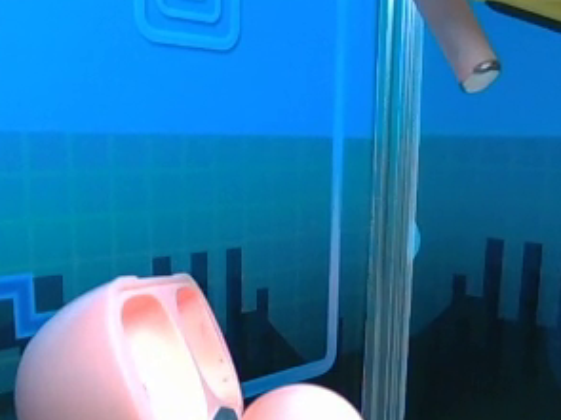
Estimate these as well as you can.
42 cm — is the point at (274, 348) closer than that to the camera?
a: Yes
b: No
b
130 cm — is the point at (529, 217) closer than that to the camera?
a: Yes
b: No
a
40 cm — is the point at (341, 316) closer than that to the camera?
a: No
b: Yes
a
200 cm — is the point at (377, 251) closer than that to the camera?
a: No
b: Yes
b
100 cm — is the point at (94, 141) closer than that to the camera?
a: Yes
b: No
a
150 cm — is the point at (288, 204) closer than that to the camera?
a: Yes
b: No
a
